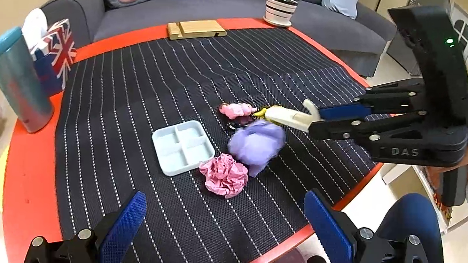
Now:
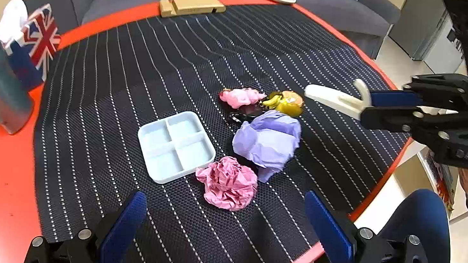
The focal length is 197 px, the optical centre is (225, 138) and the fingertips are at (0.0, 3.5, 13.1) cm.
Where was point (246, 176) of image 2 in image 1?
[239, 168]
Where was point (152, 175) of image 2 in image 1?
[163, 169]
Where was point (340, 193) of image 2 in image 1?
[322, 189]
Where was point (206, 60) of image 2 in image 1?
[208, 79]
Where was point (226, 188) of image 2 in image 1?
[222, 176]
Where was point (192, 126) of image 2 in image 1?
[197, 132]
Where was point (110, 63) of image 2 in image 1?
[125, 77]
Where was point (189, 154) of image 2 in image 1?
[193, 153]
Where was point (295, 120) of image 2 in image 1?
[279, 127]
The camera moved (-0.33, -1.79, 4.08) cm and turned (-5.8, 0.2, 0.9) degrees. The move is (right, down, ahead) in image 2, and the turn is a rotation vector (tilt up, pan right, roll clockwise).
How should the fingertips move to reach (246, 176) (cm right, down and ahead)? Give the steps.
Same point in image 1: (239, 168)
Lens distortion: small
With the camera's turn undone = (239, 168) rotated by (5.8, -0.2, -0.9) degrees = (238, 148)
Parallax in y = 148 - 176 = -28 px
Pixels from centre = 148 - 138 = 10 px
Depth = (focal length × move down - pixels from centre × move ahead) / parallax = (197 × (-1.79) - 10 × 4.08) / (-28) = (-352.63 - 40.8) / (-28) = -393.43 / (-28) = 14.1 cm
Right of the camera = (x - centre x) × depth / focal length = (246 - 225) × 14.1 / 197 = 1.5 cm
Down from the camera = (y - centre y) × depth / focal length = (176 - 138) × 14.1 / 197 = 2.7 cm
From the fingertips = (right, down, depth) - fingertips = (1.5, 2.7, 14.1) - (0.0, 3.5, 13.1) = (1.5, -0.8, 1.0) cm
Is that point where the fingertips would close? maybe
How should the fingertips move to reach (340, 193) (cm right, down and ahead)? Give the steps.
Same point in image 1: (322, 189)
Lens distortion: too large to triangulate
Depth ≈ 16.3 cm
Right of the camera ≈ 11.3 cm
Down from the camera ≈ 5.4 cm
From the fingertips = (right, down, depth) - fingertips = (11.3, 5.4, 16.3) - (0.0, 3.5, 13.1) = (11.3, 1.9, 3.2) cm
Is that point where the fingertips would close? no
